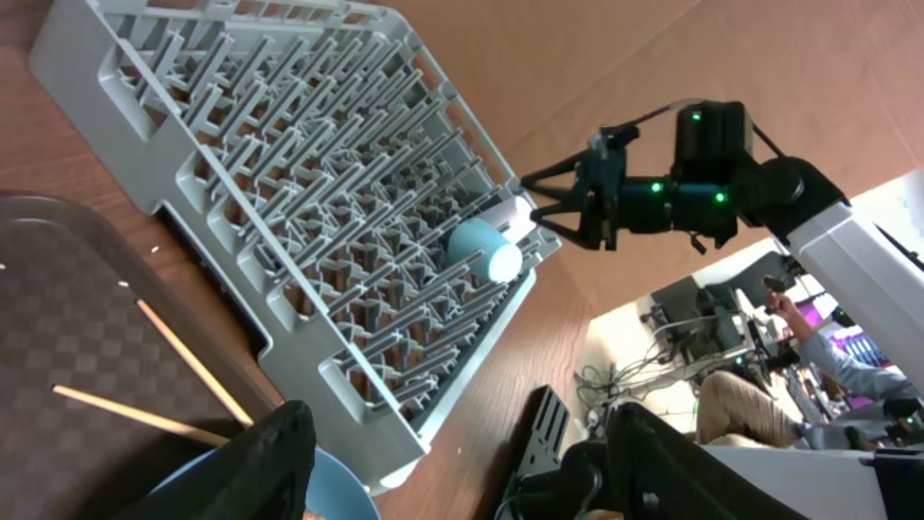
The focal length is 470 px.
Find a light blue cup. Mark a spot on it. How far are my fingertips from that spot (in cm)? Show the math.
Where the fingertips would meet: at (461, 426), depth ≈ 9.5 cm
Light blue cup: at (477, 236), depth ≈ 62.5 cm
Forward = object depth - fingertip depth = 62.5 - 9.5 = 53.0 cm
Right of the fingertips ≈ 1.6 cm
Down from the fingertips ≈ -6.6 cm
Distance = √(forward² + right² + down²) = √(53.0² + 1.6² + (-6.6)²) = 53.4 cm
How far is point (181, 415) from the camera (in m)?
0.340
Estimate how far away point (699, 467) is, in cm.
6.7
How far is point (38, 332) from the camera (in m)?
0.302
